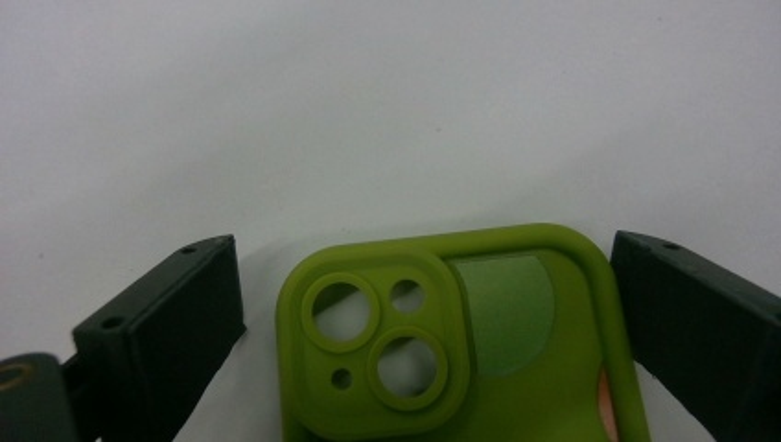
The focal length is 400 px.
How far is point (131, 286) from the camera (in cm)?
6.7
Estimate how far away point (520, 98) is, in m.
0.112
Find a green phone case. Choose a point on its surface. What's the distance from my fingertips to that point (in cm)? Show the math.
Where the fingertips would meet: pixel (423, 248), depth ≈ 11.4 cm
Green phone case: pixel (477, 348), depth ≈ 8.8 cm
Ahead = object depth - fingertip depth = 8.8 - 11.4 = -2.6 cm
Right of the fingertips ≈ 1.0 cm
Down from the fingertips ≈ 2.1 cm
Total distance = sqrt(ahead^2 + right^2 + down^2) = sqrt((-2.6)^2 + 1.0^2 + 2.1^2) = 3.5 cm
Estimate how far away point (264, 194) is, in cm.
10.7
